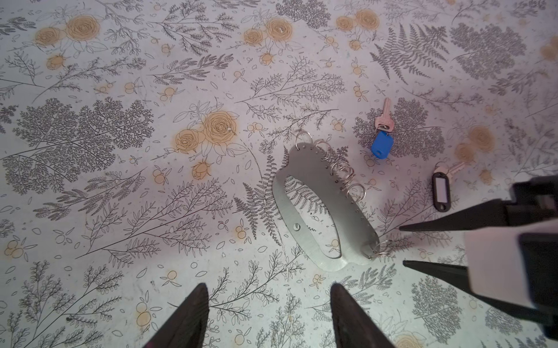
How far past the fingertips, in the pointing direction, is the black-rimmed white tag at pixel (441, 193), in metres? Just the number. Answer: 0.154
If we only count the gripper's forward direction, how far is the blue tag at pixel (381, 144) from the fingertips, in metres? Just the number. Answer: 0.180
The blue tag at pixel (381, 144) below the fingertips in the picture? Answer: no
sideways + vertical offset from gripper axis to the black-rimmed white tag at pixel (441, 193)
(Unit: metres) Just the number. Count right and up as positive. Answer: [0.221, -0.036]
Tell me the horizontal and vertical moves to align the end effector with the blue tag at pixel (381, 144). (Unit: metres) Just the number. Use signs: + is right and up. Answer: [0.145, 0.017]
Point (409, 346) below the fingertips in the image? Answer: yes
